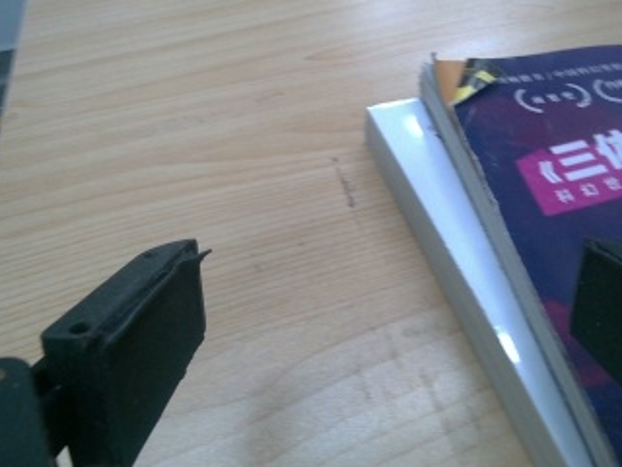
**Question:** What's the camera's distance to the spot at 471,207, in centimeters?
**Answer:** 14.0 cm

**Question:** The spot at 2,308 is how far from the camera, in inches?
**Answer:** 6.3 in

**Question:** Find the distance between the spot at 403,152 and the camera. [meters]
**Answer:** 0.158 m

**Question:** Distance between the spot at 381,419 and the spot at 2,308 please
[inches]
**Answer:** 5.5 in

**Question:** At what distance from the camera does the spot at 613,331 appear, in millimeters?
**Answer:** 76 mm

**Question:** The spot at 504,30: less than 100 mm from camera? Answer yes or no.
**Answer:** No

